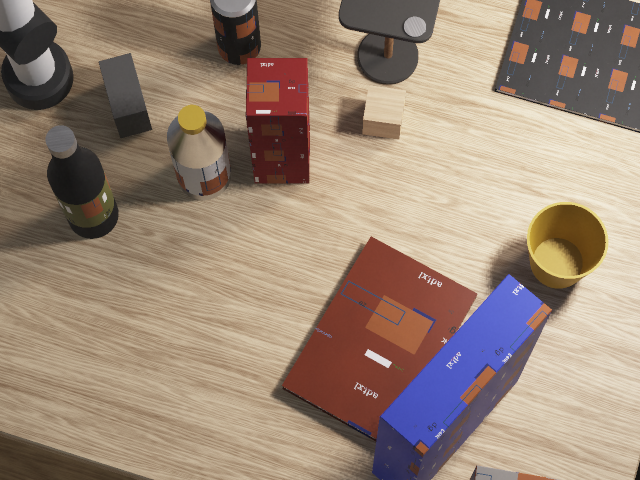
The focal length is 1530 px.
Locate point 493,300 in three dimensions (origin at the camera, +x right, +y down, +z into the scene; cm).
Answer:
(16.5, 5.8, 145.4)

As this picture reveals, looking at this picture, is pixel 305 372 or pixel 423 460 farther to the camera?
pixel 305 372

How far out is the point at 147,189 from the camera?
180.5cm

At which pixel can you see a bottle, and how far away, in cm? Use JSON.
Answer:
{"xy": [80, 185], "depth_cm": 164.3}

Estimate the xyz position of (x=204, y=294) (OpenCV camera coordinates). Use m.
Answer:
(-0.133, 0.063, 1.763)

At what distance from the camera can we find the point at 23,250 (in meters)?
1.782

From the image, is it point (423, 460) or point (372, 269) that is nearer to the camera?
point (423, 460)

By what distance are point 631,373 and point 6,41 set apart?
791mm

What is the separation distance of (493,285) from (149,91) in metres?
0.475

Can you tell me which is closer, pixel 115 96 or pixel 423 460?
pixel 423 460

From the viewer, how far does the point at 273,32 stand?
1.870 m

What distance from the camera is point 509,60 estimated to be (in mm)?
1845

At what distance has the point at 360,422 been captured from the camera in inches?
66.80

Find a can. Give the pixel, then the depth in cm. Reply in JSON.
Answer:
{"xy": [236, 29], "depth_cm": 176.2}

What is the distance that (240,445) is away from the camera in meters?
1.706

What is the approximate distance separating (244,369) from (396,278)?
0.202 meters

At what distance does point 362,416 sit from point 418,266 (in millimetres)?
187

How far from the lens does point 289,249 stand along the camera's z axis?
5.839 feet

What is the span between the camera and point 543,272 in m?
1.698
